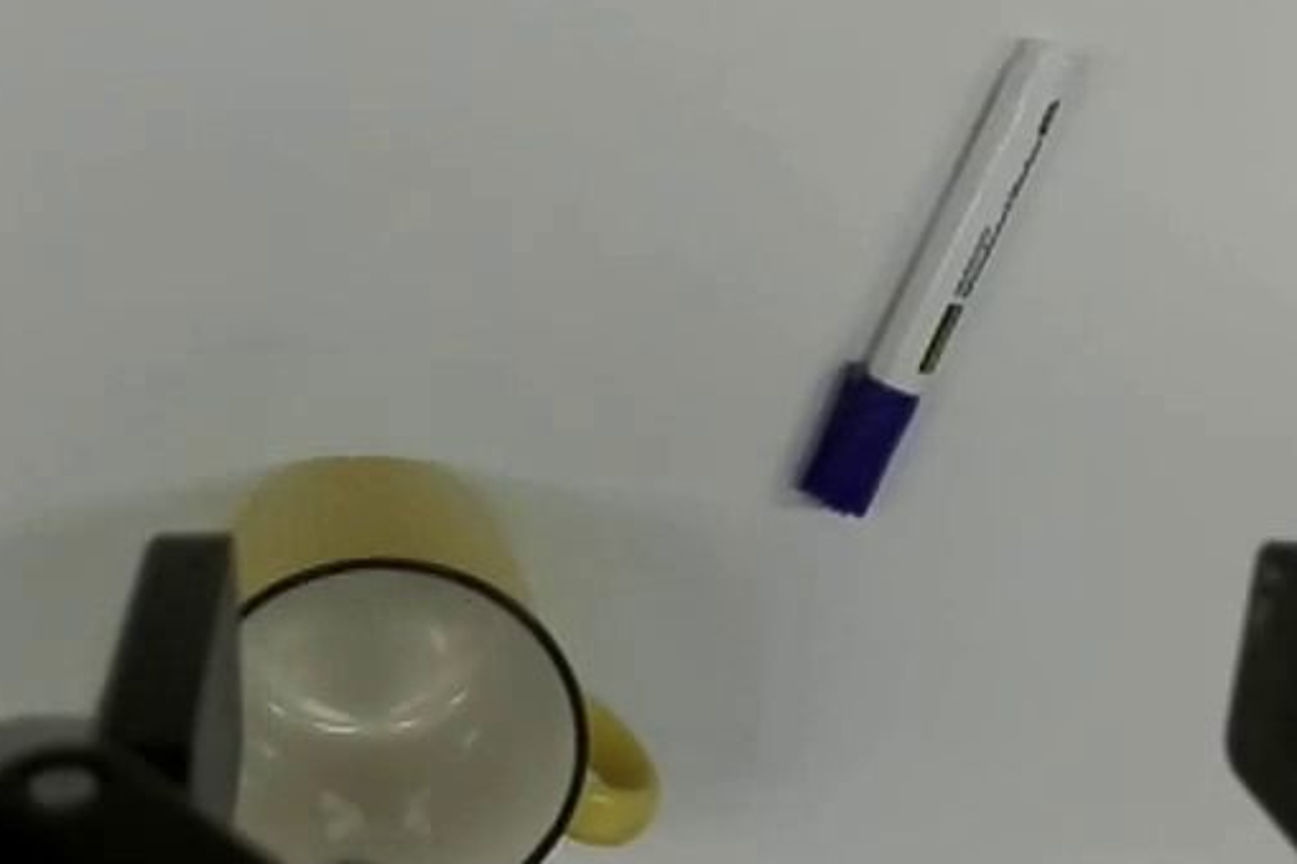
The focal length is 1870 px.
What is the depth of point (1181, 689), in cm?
53.6
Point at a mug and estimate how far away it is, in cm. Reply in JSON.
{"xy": [442, 760], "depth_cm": 48.3}
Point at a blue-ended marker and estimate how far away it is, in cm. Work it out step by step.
Position in the image: (1040, 77)
Edges: (824, 505), (1057, 46)
Size in pixels = √((1057 - 824)² + (505 - 46)²) = 515 px
Real size ≈ 13.1 cm
Distance from the camera = focal length × real size / size in pixels = 1870 × 13.1 / 515 = 47.6 cm
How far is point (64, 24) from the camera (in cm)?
45.4
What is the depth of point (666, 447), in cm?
50.0
